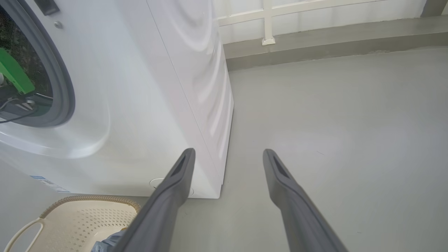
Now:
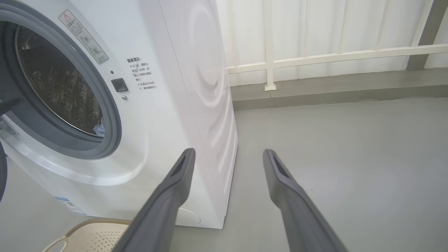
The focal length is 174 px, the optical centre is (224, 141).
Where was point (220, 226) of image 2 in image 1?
[217, 196]
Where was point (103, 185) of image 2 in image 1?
[72, 157]
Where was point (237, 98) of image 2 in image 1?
[231, 55]
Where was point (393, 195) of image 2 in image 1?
[410, 153]
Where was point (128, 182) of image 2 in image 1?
[99, 153]
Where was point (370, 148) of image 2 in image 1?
[383, 104]
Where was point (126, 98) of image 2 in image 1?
[60, 26]
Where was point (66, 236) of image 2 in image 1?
[41, 218]
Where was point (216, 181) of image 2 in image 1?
[208, 146]
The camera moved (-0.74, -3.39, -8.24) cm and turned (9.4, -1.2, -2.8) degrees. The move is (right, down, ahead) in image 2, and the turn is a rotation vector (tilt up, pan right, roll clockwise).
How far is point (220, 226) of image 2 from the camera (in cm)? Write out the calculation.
Same point in image 1: (217, 196)
Lens distortion: small
Without the rotation = (217, 196) rotated by (-9.4, 1.2, 2.8) degrees = (217, 229)
Disparity in x = 217 - 220 = -3 px, too small to triangulate
Estimated depth ≈ 48.4 cm
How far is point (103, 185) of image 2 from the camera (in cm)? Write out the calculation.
Same point in image 1: (72, 157)
Lens distortion: small
Without the rotation = (72, 157) rotated by (-9.4, 1.2, 2.8) degrees = (73, 178)
Disparity in x = 73 - 103 = -30 px
Pixels from centre = 73 - 224 = -151 px
Depth = (focal length * move right - pixels from centre * move ahead) / disparity = (174 * (-0.74) - (-151) * (-8.24)) / (-30) = (-128.76 - 1244.24) / (-30) = -1373 / (-30) = 45.8 cm
